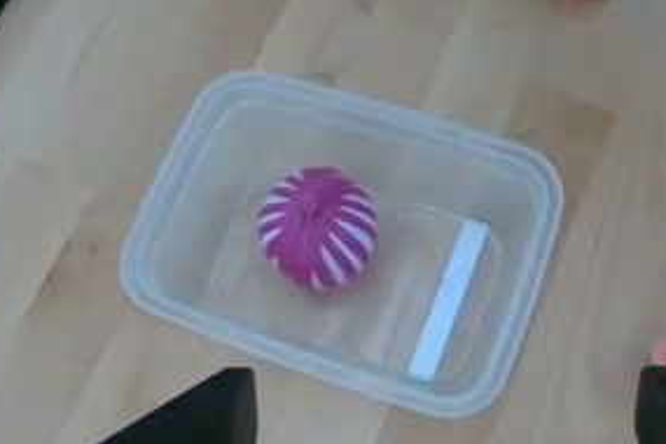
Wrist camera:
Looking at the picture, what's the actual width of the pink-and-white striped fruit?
about 5.5 cm
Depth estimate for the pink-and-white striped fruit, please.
about 33.1 cm
